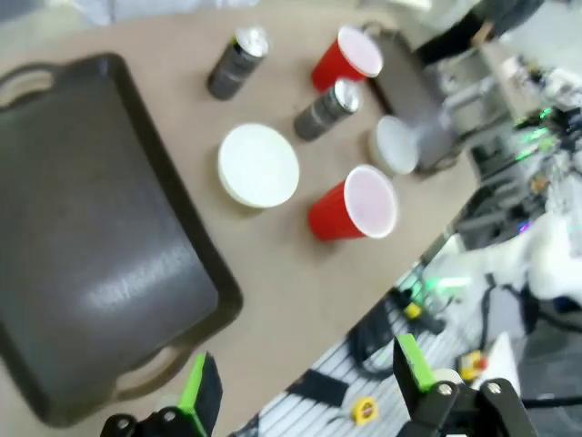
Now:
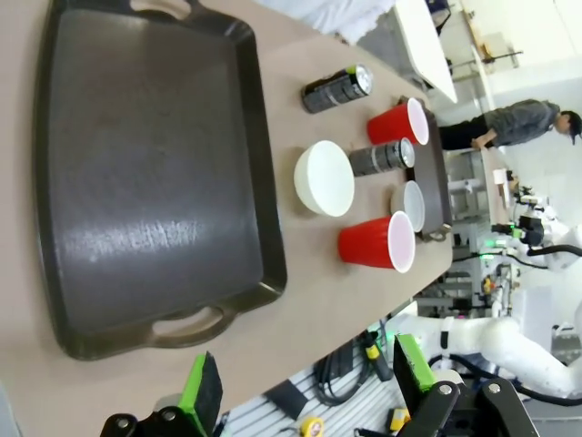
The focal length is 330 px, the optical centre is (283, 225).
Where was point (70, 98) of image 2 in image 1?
out of view
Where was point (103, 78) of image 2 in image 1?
out of view
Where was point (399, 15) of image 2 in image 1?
out of view
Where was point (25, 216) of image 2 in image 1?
out of view
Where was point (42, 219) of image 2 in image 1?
out of view
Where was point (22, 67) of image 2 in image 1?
out of view
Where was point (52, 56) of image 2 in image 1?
out of view
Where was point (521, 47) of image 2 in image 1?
out of view
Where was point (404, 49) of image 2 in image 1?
out of view
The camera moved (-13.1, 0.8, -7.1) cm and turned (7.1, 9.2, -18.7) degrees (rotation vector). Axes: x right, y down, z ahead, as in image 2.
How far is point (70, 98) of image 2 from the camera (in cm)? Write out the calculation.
In image 1: out of view, so can't triangulate
Estimated depth ≈ 26.5 cm
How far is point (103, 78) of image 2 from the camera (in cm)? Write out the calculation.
In image 1: out of view, so can't triangulate
Estimated depth ≈ 29.4 cm
